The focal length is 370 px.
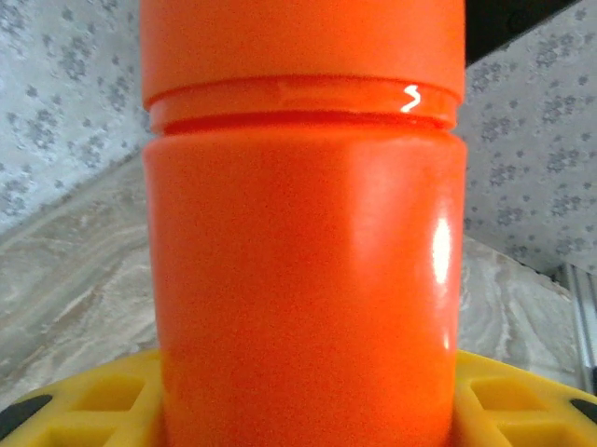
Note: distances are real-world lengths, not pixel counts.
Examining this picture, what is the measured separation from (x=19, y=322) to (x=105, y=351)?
0.294ft

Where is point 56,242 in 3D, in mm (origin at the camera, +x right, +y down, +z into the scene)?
(-291, 22, 428)

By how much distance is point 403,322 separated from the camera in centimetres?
5.1

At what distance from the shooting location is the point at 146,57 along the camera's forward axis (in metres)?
0.053

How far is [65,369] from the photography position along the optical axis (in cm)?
34.4

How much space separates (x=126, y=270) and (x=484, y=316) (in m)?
0.493

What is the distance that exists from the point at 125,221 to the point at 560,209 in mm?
692

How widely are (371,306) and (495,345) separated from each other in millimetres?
543

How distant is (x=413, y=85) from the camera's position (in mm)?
49

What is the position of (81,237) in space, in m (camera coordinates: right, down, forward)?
(-0.269, 0.017, 0.442)

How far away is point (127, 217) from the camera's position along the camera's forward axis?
0.480 m

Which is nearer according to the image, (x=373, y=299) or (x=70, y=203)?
(x=373, y=299)

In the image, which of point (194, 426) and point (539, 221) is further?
point (539, 221)

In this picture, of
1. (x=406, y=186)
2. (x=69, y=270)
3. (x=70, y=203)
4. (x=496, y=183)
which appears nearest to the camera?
(x=406, y=186)

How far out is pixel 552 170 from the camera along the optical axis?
0.593m

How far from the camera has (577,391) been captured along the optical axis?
0.206ft

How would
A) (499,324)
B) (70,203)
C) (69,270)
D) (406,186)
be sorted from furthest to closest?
(499,324) → (70,203) → (69,270) → (406,186)

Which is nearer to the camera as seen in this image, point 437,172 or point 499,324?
point 437,172

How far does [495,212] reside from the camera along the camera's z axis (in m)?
0.674

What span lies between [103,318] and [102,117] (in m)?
0.266

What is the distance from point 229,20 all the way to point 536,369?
59.9 cm

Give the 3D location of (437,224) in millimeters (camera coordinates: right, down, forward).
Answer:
(19, 0, 52)

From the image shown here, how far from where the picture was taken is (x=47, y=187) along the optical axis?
0.452m
